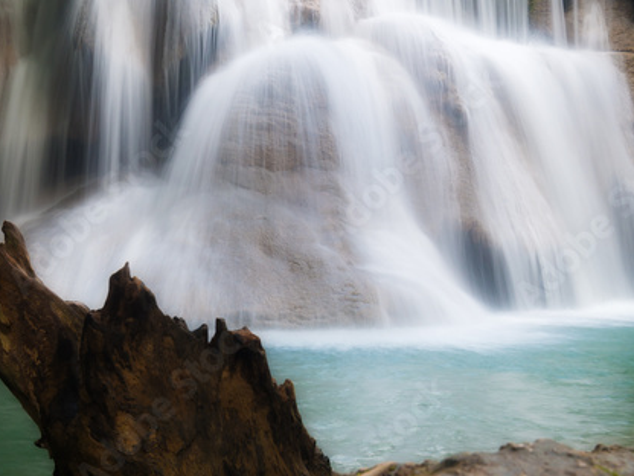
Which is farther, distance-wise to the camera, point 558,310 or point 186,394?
point 558,310

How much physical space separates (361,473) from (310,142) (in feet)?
27.3

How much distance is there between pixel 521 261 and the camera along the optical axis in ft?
34.2

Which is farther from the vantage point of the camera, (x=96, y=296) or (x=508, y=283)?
(x=508, y=283)

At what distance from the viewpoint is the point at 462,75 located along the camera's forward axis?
11.7 meters

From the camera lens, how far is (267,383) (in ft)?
10.1

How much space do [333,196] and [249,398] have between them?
679cm

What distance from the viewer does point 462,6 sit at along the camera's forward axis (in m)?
15.5

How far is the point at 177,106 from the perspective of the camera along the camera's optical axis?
11.3 m

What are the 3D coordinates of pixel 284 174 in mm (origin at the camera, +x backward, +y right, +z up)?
(-9819, -392, 732)

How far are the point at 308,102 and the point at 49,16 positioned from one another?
5.05 m

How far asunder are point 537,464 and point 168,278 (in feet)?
22.8

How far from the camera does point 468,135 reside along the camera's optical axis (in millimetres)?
11199

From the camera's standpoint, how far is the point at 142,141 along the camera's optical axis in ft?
36.9

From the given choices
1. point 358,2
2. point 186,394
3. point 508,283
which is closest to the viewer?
point 186,394

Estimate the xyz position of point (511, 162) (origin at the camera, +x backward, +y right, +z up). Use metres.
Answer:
(-11.33, 2.49, 0.99)

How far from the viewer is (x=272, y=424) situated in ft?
10.2

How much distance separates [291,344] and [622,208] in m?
6.17

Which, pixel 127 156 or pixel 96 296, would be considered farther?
pixel 127 156

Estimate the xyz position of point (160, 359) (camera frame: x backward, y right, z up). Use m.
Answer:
(-2.94, -0.54, -0.42)

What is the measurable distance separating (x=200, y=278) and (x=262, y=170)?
6.03 feet

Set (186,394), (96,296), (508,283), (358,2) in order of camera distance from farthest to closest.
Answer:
(358,2) > (508,283) > (96,296) > (186,394)

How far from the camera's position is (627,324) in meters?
9.45
